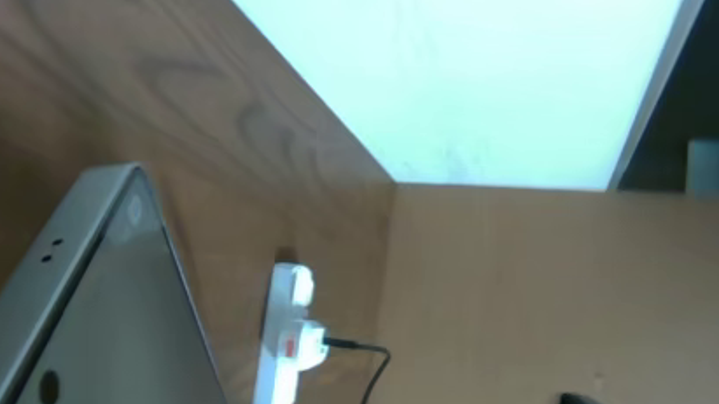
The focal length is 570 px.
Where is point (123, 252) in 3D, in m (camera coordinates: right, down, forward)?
(-0.048, 0.010, 0.113)

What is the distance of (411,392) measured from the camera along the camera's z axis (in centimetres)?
94.6

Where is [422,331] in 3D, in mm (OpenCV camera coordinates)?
(107, 222, 973)

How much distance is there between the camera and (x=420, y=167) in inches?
37.89

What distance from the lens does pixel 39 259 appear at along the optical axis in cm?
9.7

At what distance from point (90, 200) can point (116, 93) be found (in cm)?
29.2

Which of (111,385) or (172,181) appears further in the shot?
(172,181)

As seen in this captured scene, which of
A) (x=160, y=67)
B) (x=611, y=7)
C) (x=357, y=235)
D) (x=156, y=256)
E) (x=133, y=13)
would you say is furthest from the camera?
(x=357, y=235)

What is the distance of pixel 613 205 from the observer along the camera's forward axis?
93.0 cm

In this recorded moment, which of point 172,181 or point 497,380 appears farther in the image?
point 497,380

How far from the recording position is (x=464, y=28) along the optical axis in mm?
517

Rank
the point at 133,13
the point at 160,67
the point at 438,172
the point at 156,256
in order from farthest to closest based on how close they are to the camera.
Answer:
the point at 438,172 > the point at 160,67 > the point at 133,13 > the point at 156,256

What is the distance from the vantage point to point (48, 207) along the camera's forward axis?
32.7 centimetres

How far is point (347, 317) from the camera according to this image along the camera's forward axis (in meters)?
0.855

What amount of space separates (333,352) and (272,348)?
0.760 feet

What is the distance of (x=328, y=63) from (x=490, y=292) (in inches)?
20.36

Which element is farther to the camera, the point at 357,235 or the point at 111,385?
the point at 357,235

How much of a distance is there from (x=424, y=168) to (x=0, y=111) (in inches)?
29.17

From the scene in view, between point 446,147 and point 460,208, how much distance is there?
0.678ft

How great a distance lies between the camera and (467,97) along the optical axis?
2.157 ft

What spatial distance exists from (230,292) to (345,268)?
32.7 centimetres

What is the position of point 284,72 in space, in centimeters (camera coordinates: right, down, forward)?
(-8.2, -13.9, 61.4)

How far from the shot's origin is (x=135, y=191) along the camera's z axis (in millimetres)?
124
